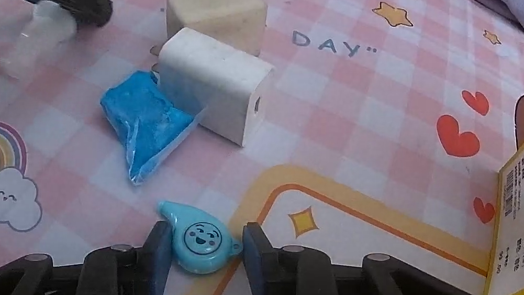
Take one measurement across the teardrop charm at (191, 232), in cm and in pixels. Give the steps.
Actual size: about 3.8 cm
Edge pixels: (164, 201), (222, 267)
Size in pixels = sqrt((222 - 164)^2 + (267 - 201)^2) = 88 px
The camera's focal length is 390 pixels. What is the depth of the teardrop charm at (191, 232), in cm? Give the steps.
Depth = focal length * actual size / size in pixels = 390 * 3.8 / 88 = 16.8 cm
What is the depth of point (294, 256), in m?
0.098
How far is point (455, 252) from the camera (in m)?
0.163
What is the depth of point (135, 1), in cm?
27.7
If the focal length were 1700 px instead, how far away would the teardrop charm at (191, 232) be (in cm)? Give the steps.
Depth = focal length * actual size / size in pixels = 1700 * 3.8 / 88 = 73.4 cm
